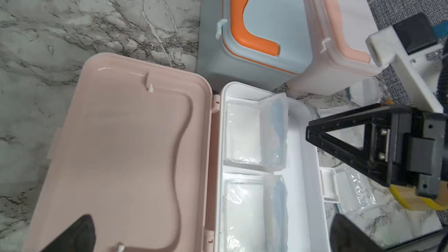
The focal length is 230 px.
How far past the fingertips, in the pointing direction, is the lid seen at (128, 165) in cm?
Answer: 13.7 cm
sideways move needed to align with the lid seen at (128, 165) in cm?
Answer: 8.7 cm left
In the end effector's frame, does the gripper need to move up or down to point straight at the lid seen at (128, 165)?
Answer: down
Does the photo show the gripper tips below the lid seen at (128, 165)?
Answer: yes
